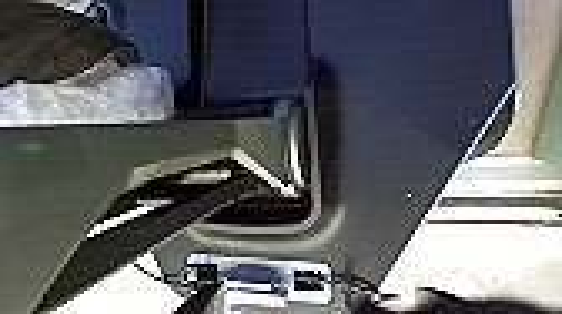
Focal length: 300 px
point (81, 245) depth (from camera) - 15.0 cm.
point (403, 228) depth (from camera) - 37.5 cm.
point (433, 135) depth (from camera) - 35.7 cm.
